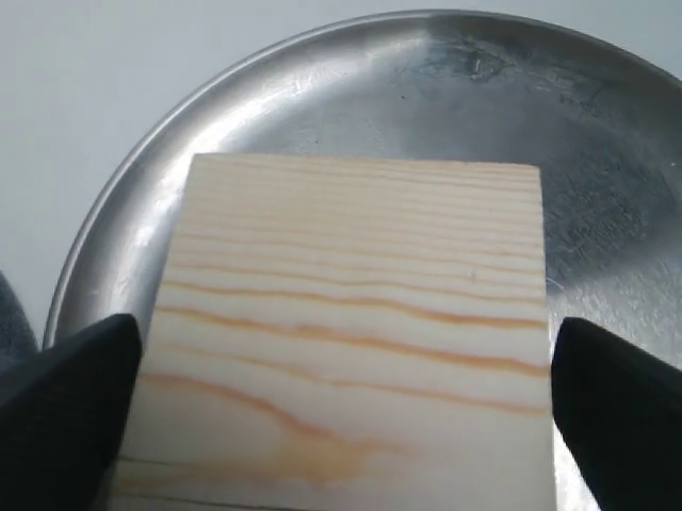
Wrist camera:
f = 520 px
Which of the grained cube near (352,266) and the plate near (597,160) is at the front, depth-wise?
grained cube
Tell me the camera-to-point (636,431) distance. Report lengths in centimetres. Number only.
9.0
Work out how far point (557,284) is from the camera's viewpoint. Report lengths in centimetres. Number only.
19.0
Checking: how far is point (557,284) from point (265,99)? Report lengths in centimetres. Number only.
13.7
